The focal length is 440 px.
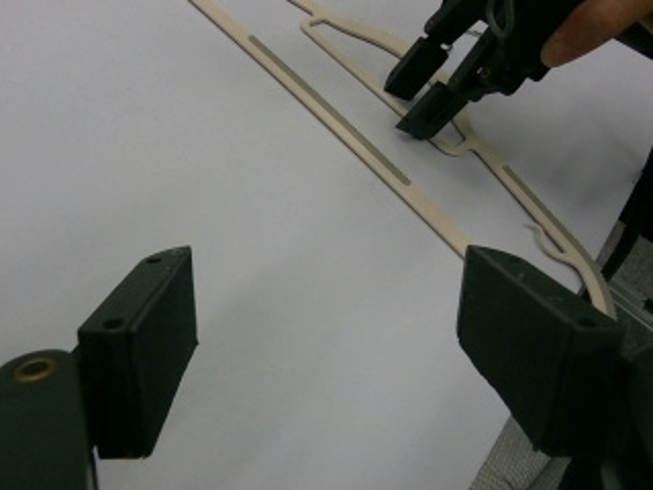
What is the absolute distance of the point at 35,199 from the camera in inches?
7.58

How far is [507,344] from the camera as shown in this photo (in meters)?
0.088

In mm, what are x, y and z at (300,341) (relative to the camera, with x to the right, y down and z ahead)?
(-12, 43, 196)

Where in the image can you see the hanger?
(352, 131)

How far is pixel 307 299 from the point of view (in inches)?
8.21

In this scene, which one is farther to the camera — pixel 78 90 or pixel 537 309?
pixel 78 90

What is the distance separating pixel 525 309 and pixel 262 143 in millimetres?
200

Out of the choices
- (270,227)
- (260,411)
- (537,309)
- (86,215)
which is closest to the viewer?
(537,309)

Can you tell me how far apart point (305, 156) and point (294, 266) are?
76 mm

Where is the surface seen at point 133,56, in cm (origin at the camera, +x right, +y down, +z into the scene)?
(-11.9, -11.6, 26.3)

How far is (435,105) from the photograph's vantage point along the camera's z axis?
272 mm

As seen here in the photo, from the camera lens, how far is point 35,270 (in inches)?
6.92

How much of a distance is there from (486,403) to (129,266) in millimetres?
173

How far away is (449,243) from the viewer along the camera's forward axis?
25.4 centimetres

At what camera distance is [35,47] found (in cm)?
24.3

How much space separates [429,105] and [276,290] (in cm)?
15.2

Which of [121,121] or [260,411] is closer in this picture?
[260,411]

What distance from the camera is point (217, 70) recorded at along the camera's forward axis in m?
0.278
